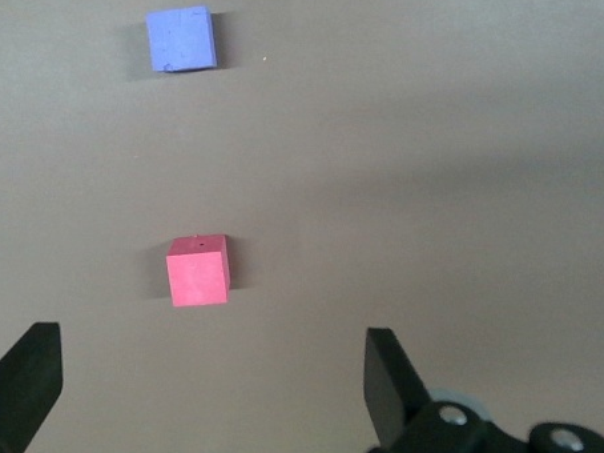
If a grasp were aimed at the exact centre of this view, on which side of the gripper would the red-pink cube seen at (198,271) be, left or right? Left.
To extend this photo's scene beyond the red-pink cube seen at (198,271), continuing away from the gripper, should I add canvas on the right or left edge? Left.
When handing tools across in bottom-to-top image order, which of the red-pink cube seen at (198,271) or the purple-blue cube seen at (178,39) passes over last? The purple-blue cube.
